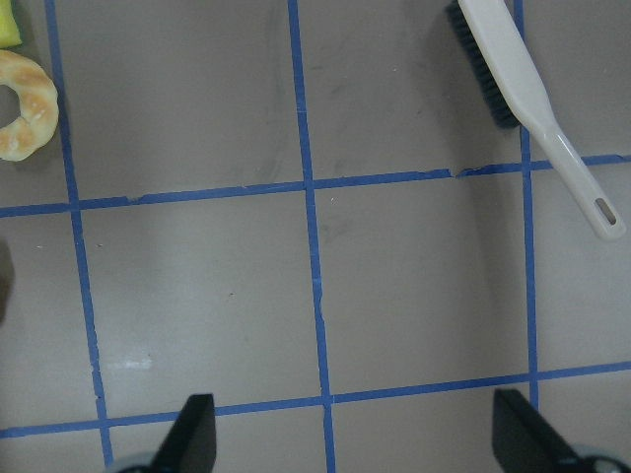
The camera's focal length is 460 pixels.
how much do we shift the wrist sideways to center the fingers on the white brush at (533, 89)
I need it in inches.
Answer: right by 7.7
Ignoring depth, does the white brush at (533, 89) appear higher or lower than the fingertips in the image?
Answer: higher
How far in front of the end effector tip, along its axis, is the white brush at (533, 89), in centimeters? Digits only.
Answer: 29.3
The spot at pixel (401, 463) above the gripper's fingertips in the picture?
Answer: no
